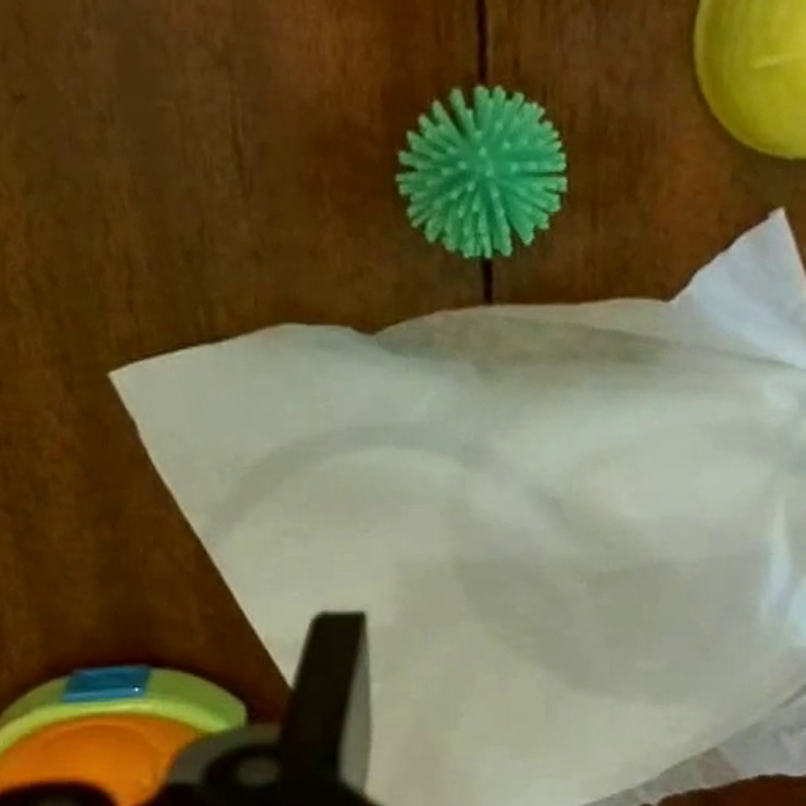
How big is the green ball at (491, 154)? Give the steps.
Real size ≈ 4.1 cm
Opposite edges: (445, 247), (521, 96)
Size in the image = √((521 - 445)² + (247 - 96)²) = 169 px
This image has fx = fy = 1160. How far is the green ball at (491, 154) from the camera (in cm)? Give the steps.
Depth = focal length × real size / size in the image = 1160 × 4.1 / 169 = 28.1 cm
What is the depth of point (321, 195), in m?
0.292
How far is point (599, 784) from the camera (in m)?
0.345
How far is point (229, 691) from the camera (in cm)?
35.7
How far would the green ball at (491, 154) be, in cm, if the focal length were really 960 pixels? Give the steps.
Depth = focal length × real size / size in the image = 960 × 4.1 / 169 = 23.3 cm
